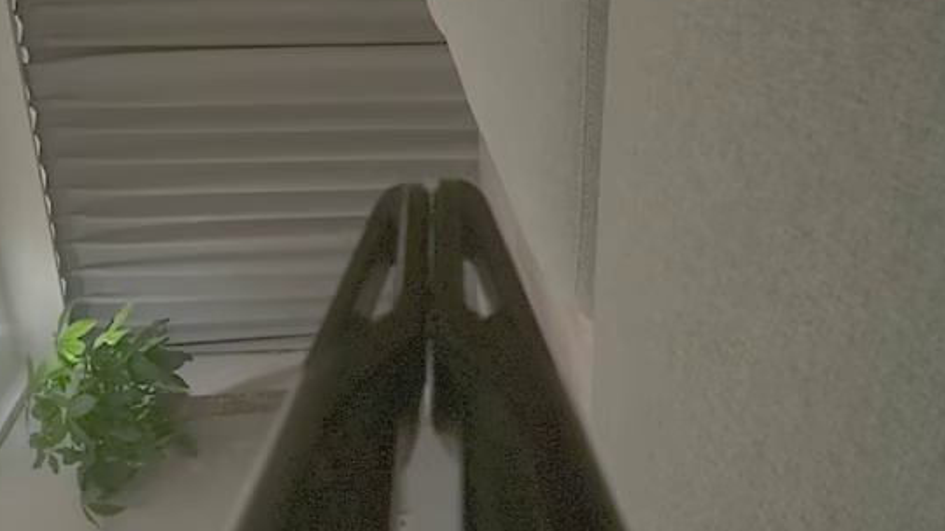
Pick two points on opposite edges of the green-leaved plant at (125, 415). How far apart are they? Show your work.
Physical span ~ 61.0 cm
Edge pixels: (28, 421), (180, 412)
Span in the image = sqrt((180 - 28)**2 + (421 - 412)**2) = 152 px
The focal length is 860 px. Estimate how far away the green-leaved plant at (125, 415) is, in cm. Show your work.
Distance from the camera = focal length * physical span / span in the image = 860 * 61.0 / 152 = 345.1 cm
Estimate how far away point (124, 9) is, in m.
3.85
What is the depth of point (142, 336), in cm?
378.0
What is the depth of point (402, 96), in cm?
411.8
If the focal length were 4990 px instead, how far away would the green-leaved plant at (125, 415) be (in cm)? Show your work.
Distance from the camera = focal length * physical span / span in the image = 4990 * 61.0 / 152 = 2002.6 cm
